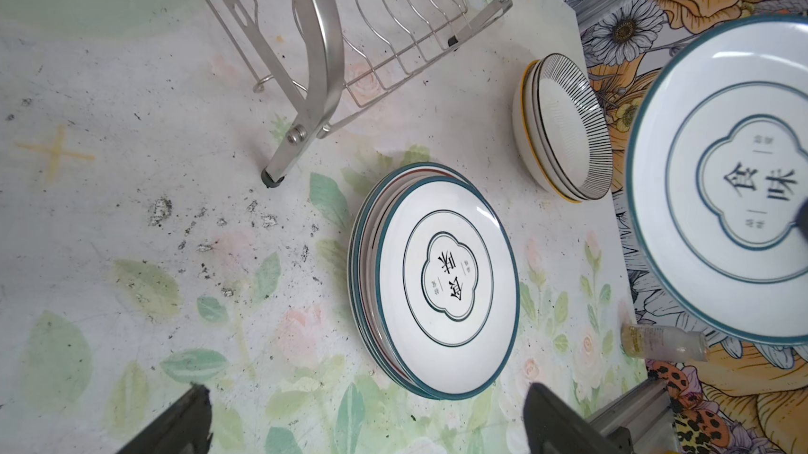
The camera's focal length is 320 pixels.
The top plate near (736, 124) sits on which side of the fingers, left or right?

right

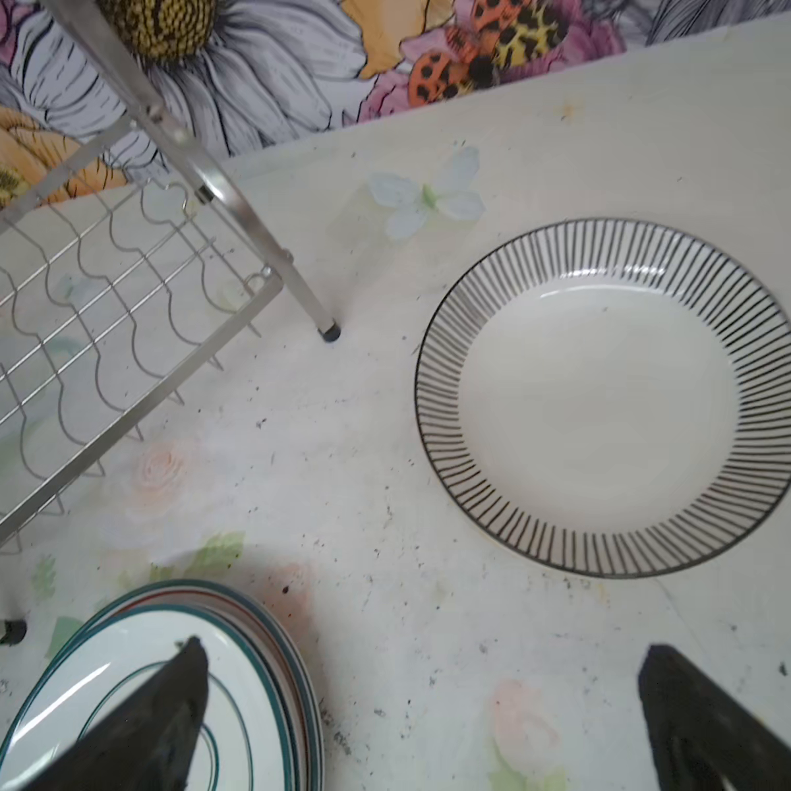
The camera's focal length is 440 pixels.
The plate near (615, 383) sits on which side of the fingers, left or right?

right

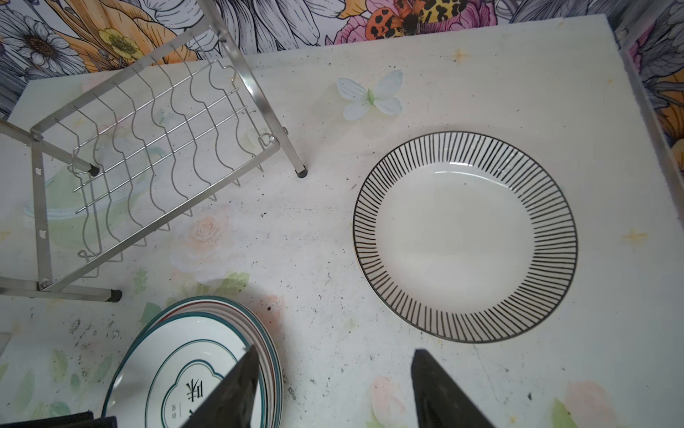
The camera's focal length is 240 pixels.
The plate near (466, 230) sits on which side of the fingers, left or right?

right

